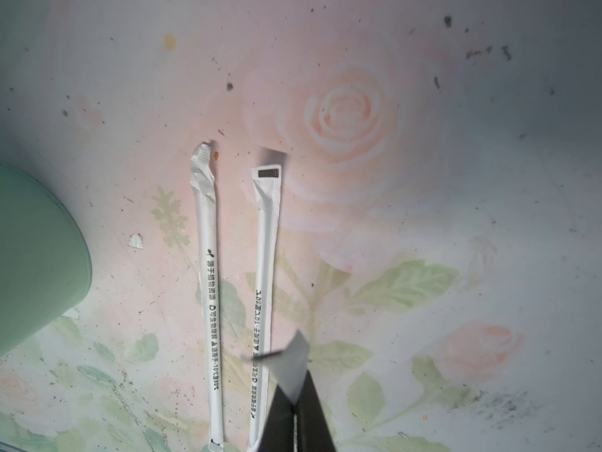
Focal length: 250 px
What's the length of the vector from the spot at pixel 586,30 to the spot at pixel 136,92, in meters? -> approx 0.194 m
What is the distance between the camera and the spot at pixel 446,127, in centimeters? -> Somewhere near 12.0 cm.
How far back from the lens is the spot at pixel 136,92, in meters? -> About 0.129 m.
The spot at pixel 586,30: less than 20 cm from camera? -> Yes
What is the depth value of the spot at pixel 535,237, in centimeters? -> Close to 13.1 cm.
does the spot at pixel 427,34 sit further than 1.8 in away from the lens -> Yes
